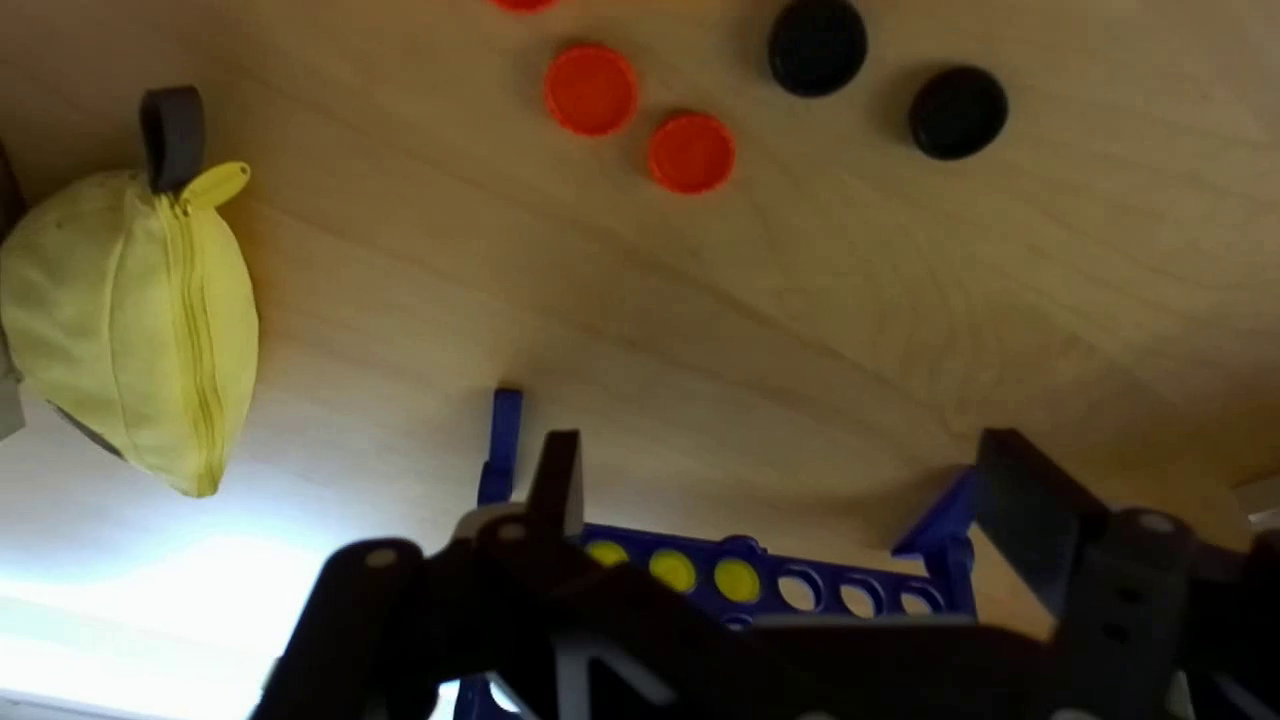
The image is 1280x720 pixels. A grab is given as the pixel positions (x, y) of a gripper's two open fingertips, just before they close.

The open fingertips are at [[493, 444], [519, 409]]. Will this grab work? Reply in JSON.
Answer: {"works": false, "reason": "slips"}

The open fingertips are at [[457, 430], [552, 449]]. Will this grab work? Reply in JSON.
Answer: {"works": true}

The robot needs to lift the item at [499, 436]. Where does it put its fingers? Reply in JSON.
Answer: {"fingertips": [[471, 422], [539, 433]]}

